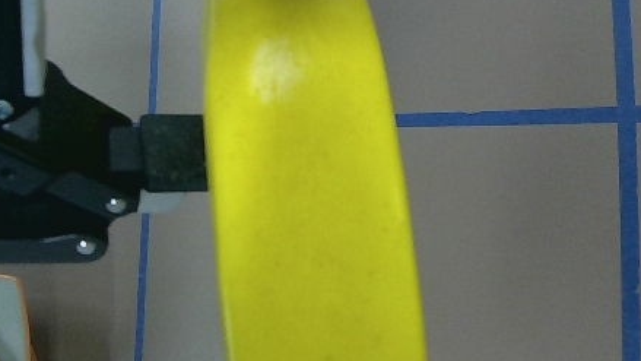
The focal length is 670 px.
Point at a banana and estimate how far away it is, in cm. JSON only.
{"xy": [313, 233], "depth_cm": 11.8}
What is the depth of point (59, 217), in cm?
18.5
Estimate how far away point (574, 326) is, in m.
0.41
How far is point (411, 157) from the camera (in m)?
0.48
